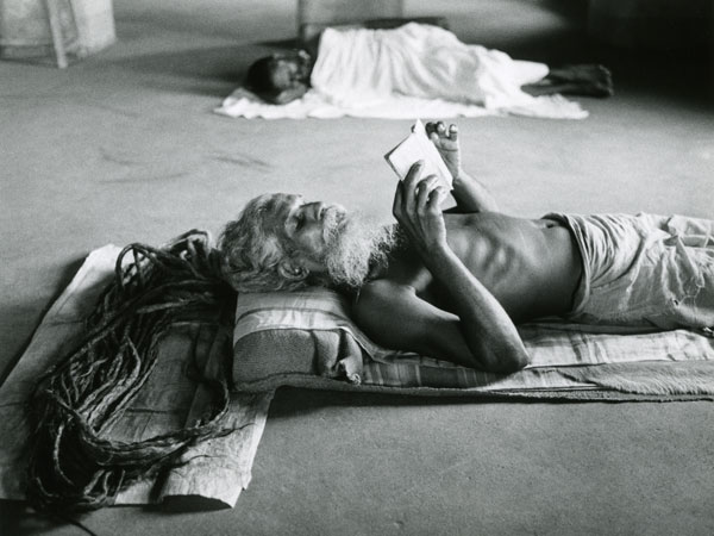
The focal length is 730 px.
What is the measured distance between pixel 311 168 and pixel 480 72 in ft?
5.02

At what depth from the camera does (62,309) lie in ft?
8.71

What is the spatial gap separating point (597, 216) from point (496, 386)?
0.74m

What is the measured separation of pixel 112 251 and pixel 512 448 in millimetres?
1828

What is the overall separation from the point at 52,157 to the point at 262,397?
258 cm

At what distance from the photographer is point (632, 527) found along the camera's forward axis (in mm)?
1829

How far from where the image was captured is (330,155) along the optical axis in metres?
4.20

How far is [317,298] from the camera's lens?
91.0 inches

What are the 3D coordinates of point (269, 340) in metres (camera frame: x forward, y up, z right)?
(2.20, -0.22, -0.26)

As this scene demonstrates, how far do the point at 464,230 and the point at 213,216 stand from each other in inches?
62.0

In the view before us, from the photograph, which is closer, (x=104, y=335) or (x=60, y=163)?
(x=104, y=335)

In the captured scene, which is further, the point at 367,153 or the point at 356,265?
the point at 367,153

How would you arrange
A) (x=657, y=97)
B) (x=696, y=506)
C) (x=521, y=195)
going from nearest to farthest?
(x=696, y=506) → (x=521, y=195) → (x=657, y=97)

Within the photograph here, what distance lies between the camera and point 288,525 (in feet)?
6.04

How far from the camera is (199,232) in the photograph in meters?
2.88

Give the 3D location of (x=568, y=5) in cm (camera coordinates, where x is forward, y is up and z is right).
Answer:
(781, 279, 225)

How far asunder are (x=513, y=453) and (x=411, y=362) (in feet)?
1.39

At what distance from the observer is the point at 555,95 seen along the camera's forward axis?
5023mm

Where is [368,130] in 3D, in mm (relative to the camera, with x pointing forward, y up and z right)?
(4570, 855, 70)

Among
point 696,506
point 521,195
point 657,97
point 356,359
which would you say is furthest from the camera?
point 657,97

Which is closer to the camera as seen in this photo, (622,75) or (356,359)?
(356,359)

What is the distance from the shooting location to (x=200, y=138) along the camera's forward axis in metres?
4.44

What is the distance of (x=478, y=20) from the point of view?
733 cm
